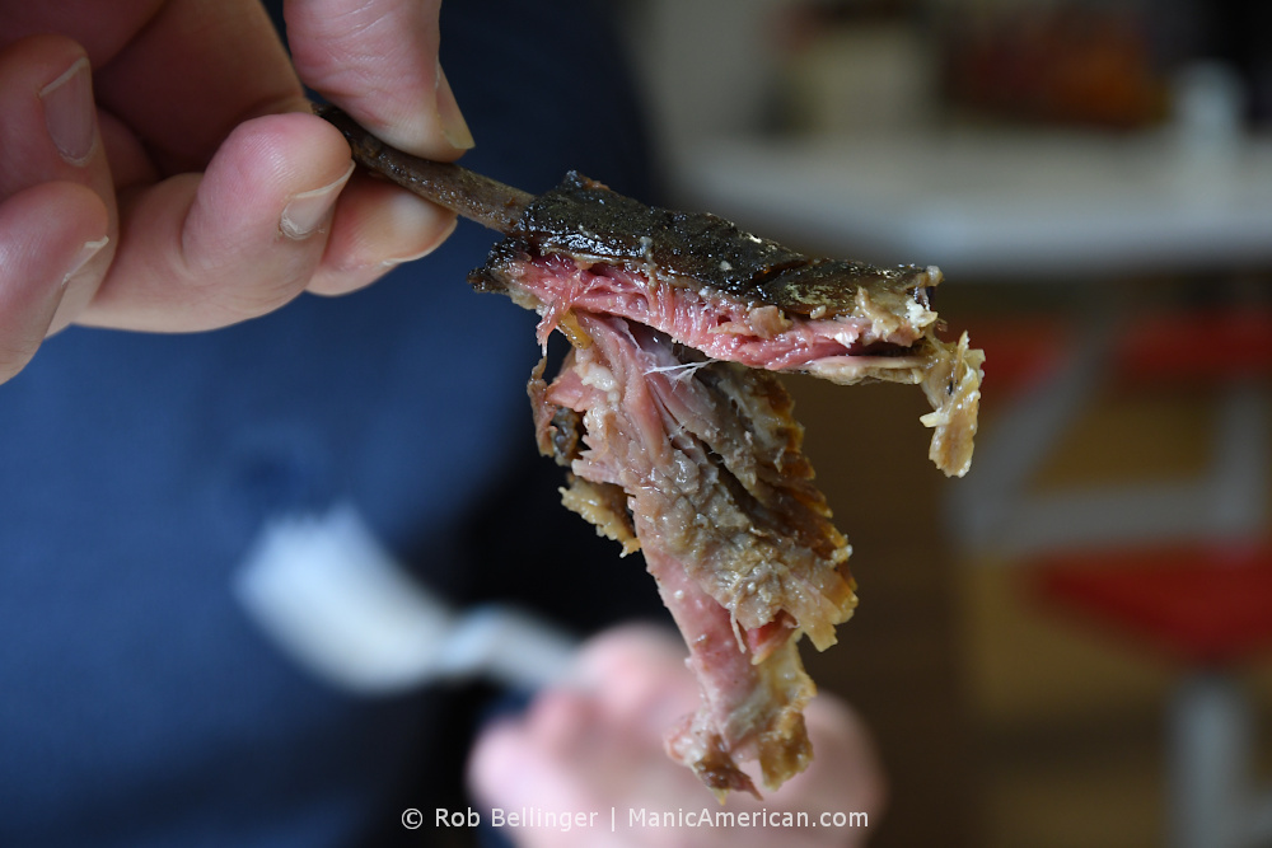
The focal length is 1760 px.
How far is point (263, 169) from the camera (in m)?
0.219
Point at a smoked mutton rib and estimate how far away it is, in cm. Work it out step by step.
Location: (706, 422)
Edges: (574, 173), (808, 758)
Size in the image = sqrt((808 - 574)^2 + (758 - 173)^2) = 630 px
Actual size: about 8.2 cm
Depth = focal length * actual size / size in the image = 1760 * 8.2 / 630 = 22.9 cm
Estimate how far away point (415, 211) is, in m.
0.237
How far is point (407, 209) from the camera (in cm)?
23.7
